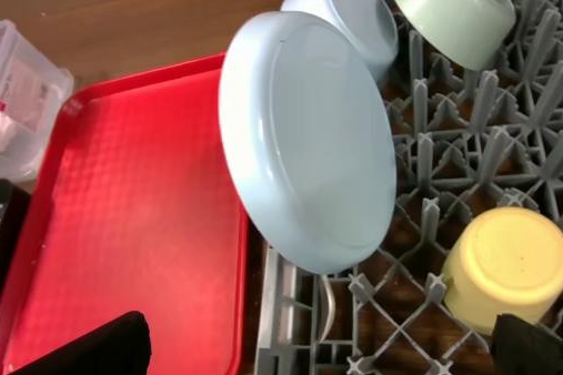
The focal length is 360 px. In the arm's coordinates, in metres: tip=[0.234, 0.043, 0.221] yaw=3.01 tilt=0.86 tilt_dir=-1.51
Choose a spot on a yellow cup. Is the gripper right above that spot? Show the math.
Yellow cup: pixel (511, 266)
Spot straight below the gripper: (380, 346)
Error right in the picture ≈ 0.082 m
Error up in the picture ≈ 0.039 m
Picture right, in the arm's axes = (cos(yaw), sin(yaw)) = (cos(3.01), sin(3.01)) = (-0.991, 0.131)
Picture up, in the arm's axes = (-sin(yaw), cos(yaw)) = (-0.131, -0.991)
Move = error right * picture right + error up * picture up = 0.082 * (-0.991, 0.131) + 0.039 * (-0.131, -0.991) = (-0.086, -0.028) m
New position = tip + move = (0.234, 0.043) + (-0.086, -0.028) = (0.148, 0.015) m
Length of the move = sqrt((-0.086)^2 + (-0.028)^2) = 0.090 m
Lined up (within 0.02 m)? 0.090 >= 0.02, so no
